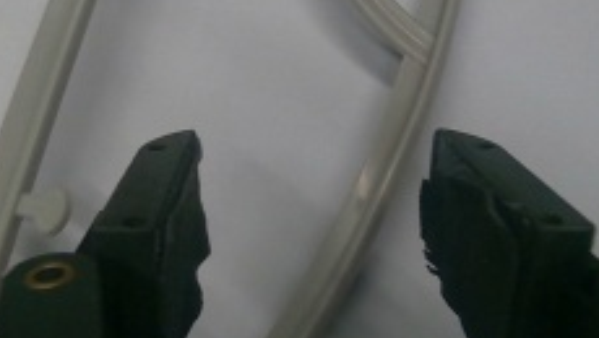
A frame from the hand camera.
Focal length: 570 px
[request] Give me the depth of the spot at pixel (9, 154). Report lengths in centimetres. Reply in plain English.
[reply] Measured from the camera, the spot at pixel (9, 154) is 13.3 cm away.
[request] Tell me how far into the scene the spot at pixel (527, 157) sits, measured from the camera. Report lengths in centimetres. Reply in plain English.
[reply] In this image, the depth of the spot at pixel (527, 157) is roughly 13.7 cm.
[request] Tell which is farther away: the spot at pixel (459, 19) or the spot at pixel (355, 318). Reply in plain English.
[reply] Of the spot at pixel (459, 19) and the spot at pixel (355, 318), the more distant from the viewpoint is the spot at pixel (459, 19).
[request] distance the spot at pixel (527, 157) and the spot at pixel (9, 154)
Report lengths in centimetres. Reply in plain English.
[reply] Straight-line distance, the spot at pixel (527, 157) to the spot at pixel (9, 154): 12.4 cm.
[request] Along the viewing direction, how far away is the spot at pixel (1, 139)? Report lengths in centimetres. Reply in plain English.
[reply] From the lens, the spot at pixel (1, 139) is about 13.4 cm away.
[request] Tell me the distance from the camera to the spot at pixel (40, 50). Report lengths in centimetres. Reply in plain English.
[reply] The spot at pixel (40, 50) sits 14.4 cm from the camera.
